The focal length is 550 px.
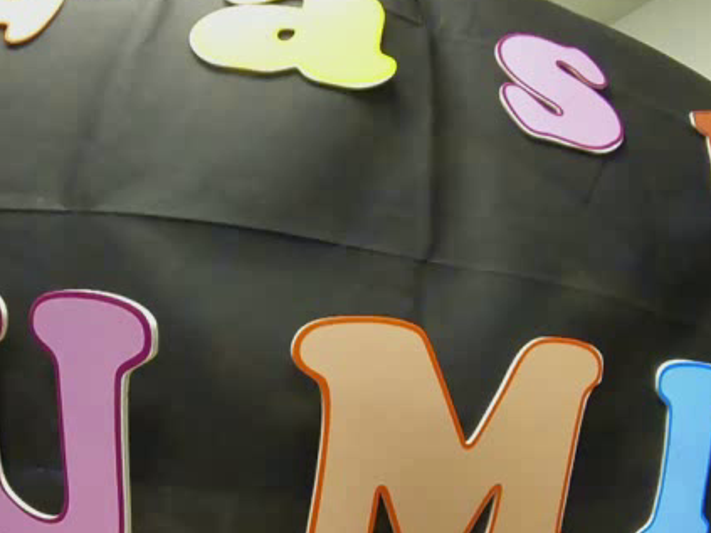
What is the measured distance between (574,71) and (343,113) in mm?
364

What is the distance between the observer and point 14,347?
1.407 ft

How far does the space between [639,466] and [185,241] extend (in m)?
0.575

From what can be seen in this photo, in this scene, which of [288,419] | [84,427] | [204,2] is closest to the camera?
[84,427]

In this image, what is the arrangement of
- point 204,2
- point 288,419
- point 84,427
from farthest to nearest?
point 204,2, point 288,419, point 84,427

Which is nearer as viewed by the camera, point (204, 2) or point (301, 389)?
point (301, 389)

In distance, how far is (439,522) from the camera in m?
0.451

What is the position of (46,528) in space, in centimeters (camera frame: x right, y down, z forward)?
(-27.9, 25.7, 36.8)

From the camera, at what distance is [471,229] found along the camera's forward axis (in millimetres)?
554

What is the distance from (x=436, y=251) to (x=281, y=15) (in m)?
0.399

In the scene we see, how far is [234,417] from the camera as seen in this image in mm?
450

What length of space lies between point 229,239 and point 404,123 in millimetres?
248

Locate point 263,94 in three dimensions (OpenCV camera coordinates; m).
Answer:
(-0.092, -0.220, 0.564)

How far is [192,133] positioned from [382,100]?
0.213m

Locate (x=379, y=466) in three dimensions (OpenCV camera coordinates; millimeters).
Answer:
(25, 200, 447)

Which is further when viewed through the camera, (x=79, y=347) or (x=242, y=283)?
(x=242, y=283)

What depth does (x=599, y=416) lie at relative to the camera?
53.2 cm

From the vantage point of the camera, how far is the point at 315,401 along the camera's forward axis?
46.4 centimetres

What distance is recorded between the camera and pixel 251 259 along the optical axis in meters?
0.494

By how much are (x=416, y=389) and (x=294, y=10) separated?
0.549 meters

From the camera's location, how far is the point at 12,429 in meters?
0.410

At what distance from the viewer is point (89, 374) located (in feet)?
1.137

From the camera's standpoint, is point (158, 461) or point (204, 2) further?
point (204, 2)
